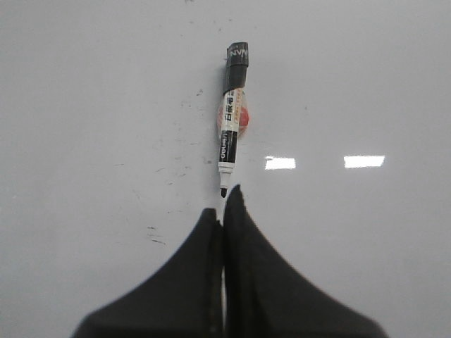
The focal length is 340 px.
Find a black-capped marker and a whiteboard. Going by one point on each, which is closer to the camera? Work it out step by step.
Black-capped marker: pixel (232, 120), depth ≈ 30.3 cm
Whiteboard: pixel (106, 105), depth ≈ 33.8 cm
Compare the depths: 30.3 < 33.8
Answer: black-capped marker
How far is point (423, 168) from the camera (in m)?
0.313
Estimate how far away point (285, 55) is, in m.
0.335
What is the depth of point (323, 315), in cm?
6.1
